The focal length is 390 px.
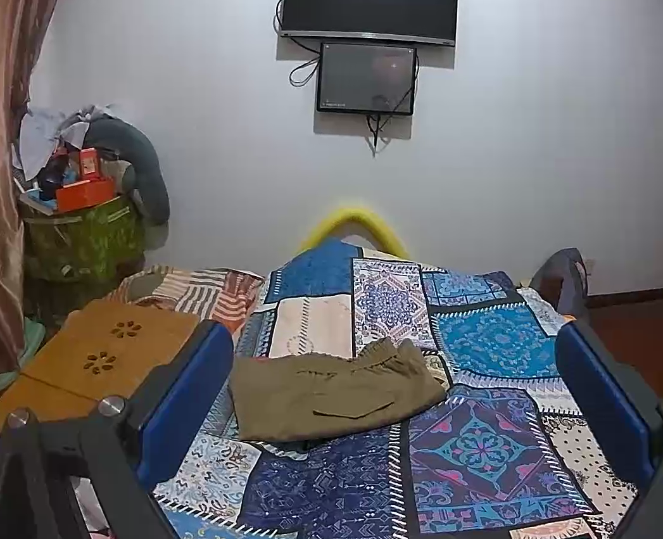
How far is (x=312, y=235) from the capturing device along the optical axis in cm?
174.2

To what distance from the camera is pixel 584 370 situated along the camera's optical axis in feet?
0.35

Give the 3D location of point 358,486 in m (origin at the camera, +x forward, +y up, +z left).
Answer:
(0.387, -0.244, -0.020)

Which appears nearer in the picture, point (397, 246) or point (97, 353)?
point (97, 353)

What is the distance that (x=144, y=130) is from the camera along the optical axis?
1593mm

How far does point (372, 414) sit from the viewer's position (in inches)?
20.68

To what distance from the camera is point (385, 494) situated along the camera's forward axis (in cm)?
36.9

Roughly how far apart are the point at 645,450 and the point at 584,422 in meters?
0.54

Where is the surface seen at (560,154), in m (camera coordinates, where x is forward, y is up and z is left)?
(1.549, 0.527, -1.077)

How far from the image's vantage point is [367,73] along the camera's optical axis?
140.0 centimetres

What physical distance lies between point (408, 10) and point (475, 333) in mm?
1295

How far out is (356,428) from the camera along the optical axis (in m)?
0.51

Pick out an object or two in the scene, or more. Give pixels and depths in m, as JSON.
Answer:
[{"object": "quilt", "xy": [456, 496], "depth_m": 0.356}]

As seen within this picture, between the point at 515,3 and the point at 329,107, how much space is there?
3.239 ft

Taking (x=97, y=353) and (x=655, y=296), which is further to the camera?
(x=655, y=296)

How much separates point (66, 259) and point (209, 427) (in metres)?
1.25

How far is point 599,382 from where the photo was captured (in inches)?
3.88

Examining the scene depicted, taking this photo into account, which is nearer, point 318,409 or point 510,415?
point 510,415
